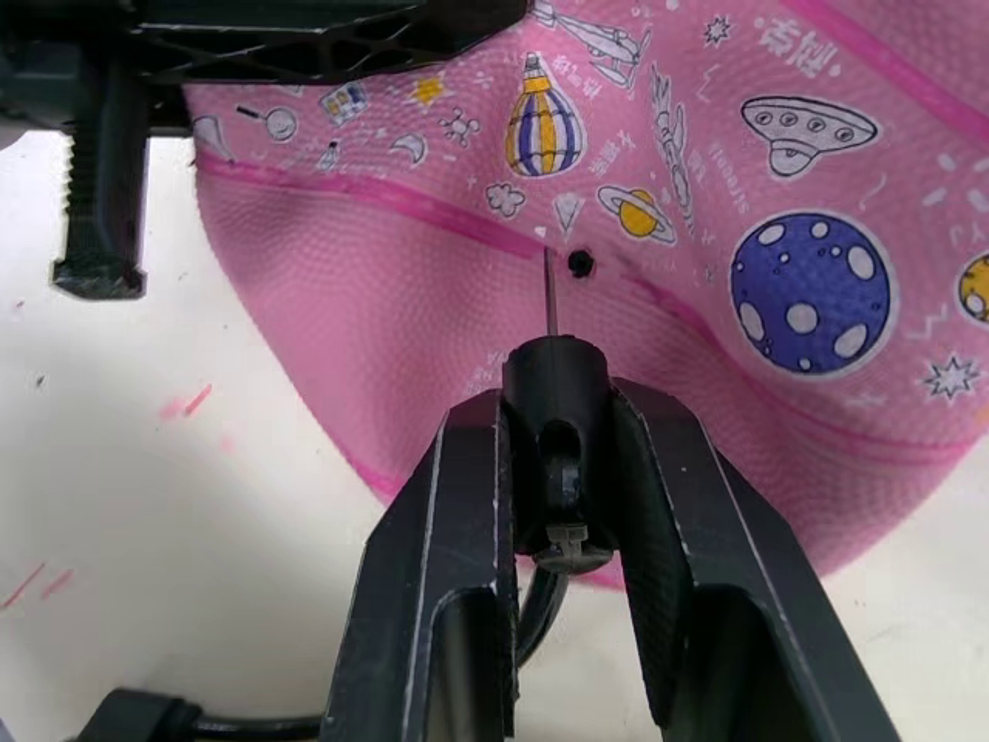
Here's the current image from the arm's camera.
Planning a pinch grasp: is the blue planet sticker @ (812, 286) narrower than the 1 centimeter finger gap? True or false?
false
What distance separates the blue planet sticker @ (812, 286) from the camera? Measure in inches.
About 3.5 inches.
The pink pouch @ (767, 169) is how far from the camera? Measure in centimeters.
It's 9.4 centimeters away.
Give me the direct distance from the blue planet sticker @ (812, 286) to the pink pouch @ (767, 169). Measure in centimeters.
Around 2.1 centimeters.
